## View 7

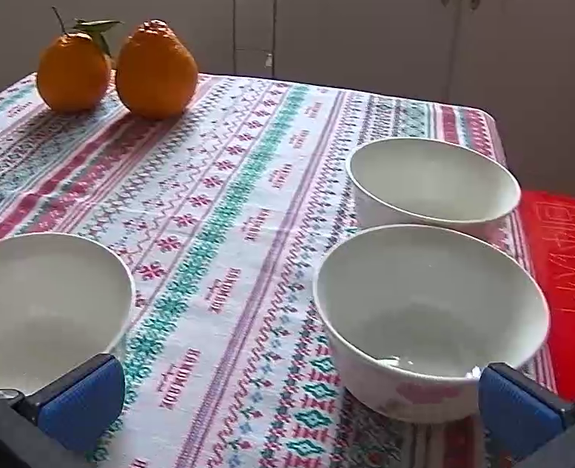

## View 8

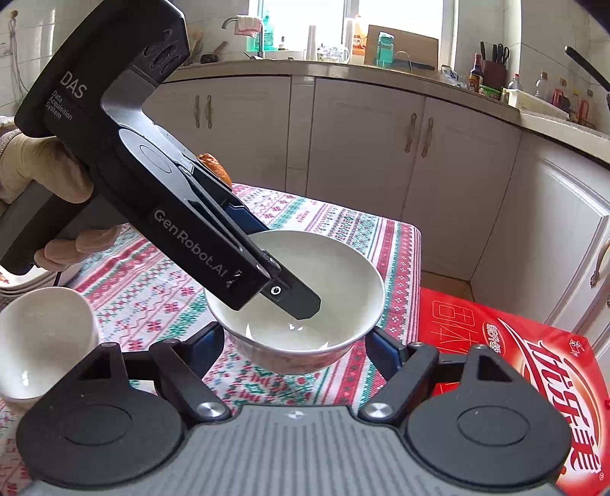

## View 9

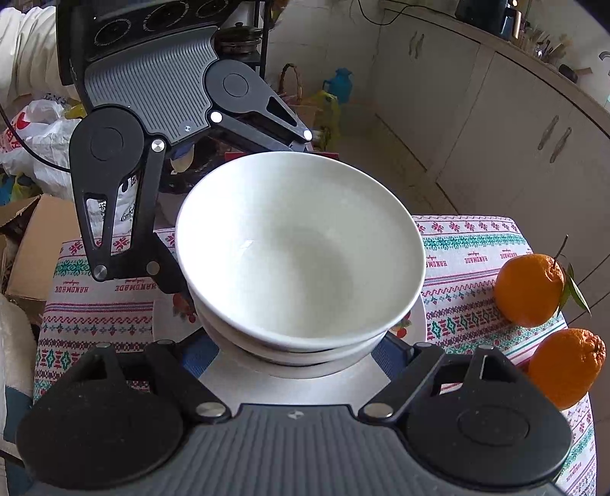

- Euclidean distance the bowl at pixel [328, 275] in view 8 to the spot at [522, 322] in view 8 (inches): 12.4
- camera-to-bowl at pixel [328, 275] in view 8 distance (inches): 7.5
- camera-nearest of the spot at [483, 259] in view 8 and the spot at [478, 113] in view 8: spot at [478, 113] in view 8
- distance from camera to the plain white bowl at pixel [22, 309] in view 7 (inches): 10.5
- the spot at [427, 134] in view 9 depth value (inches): 45.3
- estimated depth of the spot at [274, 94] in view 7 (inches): 23.2
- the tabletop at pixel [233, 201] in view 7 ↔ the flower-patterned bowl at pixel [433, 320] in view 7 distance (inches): 7.2
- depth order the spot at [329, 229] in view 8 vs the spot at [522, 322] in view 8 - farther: spot at [329, 229] in view 8
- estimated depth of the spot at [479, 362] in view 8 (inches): 3.0
